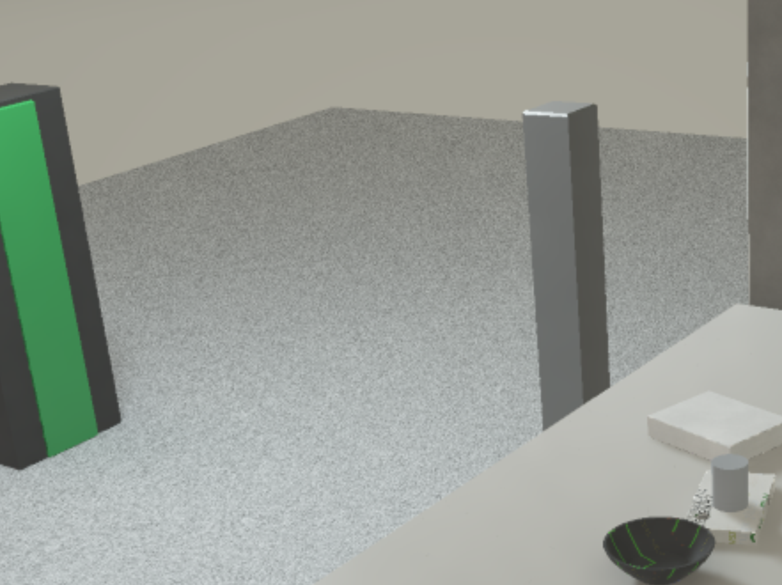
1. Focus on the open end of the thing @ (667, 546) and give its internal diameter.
0.078m
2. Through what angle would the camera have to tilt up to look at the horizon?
18 degrees
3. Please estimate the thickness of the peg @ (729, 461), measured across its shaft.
0.029m
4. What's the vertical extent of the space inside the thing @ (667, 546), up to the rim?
0.021m
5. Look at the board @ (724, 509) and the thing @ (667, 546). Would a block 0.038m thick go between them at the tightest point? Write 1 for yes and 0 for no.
0
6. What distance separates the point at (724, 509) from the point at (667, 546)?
0.069m
